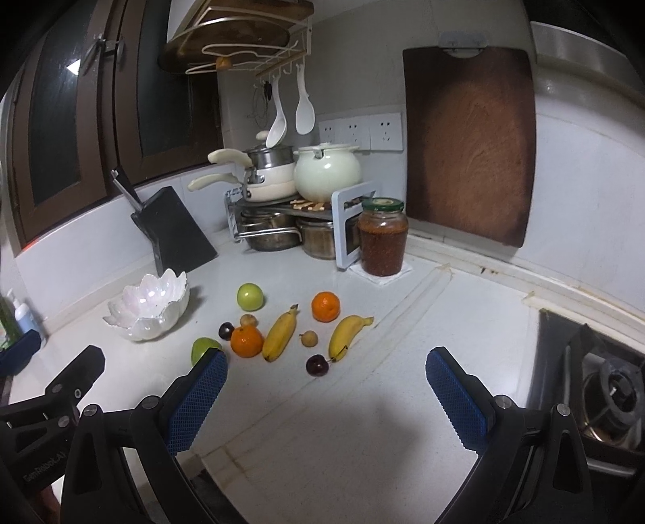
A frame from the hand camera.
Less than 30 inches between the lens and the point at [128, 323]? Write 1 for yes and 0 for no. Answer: 1
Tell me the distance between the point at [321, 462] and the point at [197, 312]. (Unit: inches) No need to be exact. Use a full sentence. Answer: The point at [321, 462] and the point at [197, 312] sit about 14 inches from each other.
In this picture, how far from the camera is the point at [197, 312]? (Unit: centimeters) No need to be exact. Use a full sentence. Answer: Measured from the camera, the point at [197, 312] is 43 centimeters away.
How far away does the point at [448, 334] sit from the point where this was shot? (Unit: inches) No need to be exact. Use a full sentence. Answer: From where the picture was taken, the point at [448, 334] is about 13 inches away.
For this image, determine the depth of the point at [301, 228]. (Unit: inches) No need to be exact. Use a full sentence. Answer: From the viewpoint of this photo, the point at [301, 228] is 23 inches away.
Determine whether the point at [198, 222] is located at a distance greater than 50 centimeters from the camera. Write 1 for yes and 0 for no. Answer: 1
